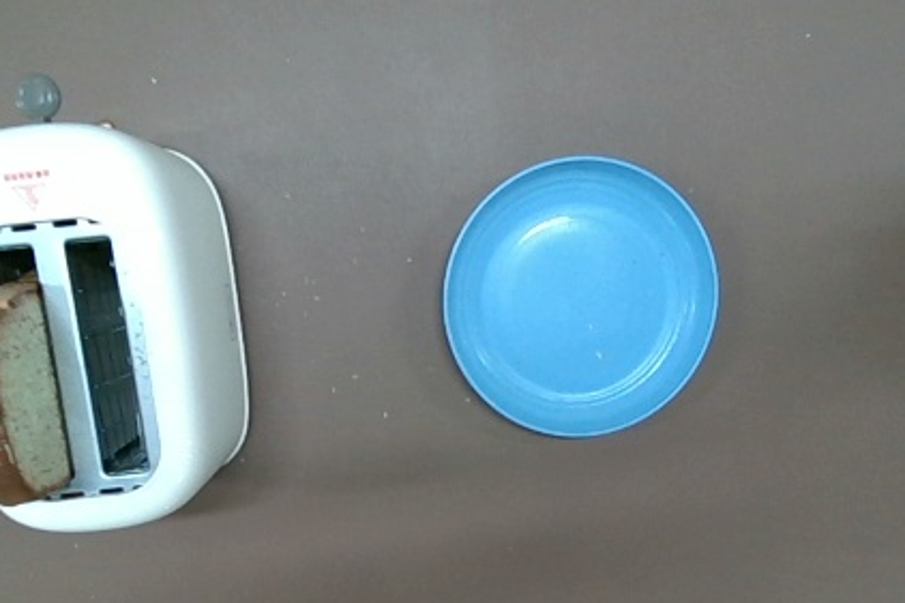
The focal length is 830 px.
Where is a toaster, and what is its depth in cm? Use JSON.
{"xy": [86, 207], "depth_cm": 43.5}
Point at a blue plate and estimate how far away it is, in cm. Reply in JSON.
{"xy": [582, 275], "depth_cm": 60.8}
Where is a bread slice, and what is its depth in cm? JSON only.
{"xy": [11, 415], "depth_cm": 39.6}
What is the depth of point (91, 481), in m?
0.465
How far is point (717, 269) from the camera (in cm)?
62.0
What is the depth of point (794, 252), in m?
0.620
